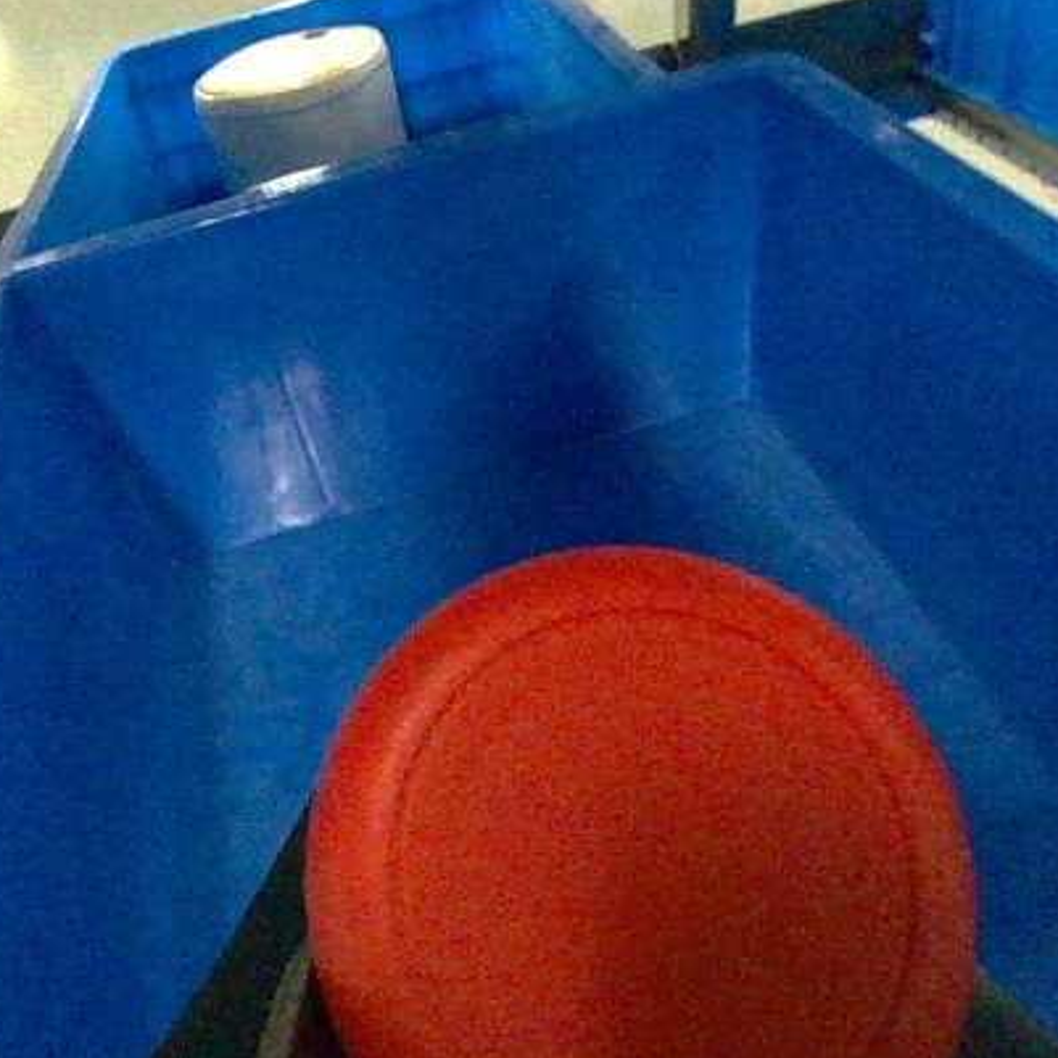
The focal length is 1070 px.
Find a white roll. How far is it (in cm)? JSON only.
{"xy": [299, 98], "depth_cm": 72.6}
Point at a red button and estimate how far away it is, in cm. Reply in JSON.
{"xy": [642, 845], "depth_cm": 6.1}
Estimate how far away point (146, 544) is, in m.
0.483
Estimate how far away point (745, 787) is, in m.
0.062
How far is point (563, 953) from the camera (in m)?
0.061
